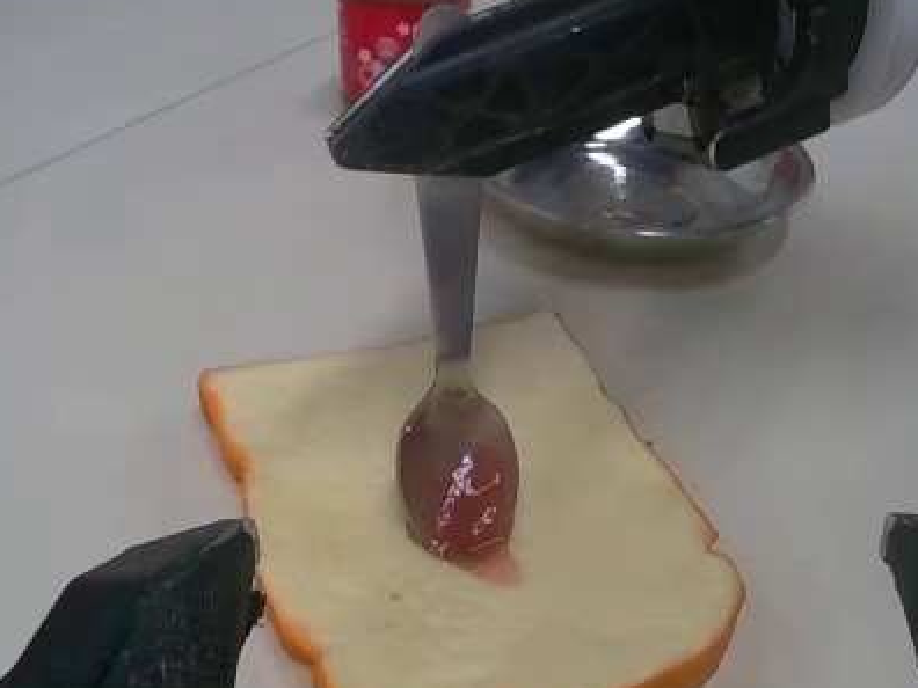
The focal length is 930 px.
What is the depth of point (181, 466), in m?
0.242
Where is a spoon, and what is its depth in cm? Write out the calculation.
Location: (457, 450)
Edge pixels: (457, 179), (457, 561)
Size in the image = 561 - 179 = 382 px
Physical size ≈ 8.2 cm
Depth = focal length · physical size / size in the image = 930 · 8.2 / 382 = 20.0 cm
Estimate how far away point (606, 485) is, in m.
0.229
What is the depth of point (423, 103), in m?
0.170
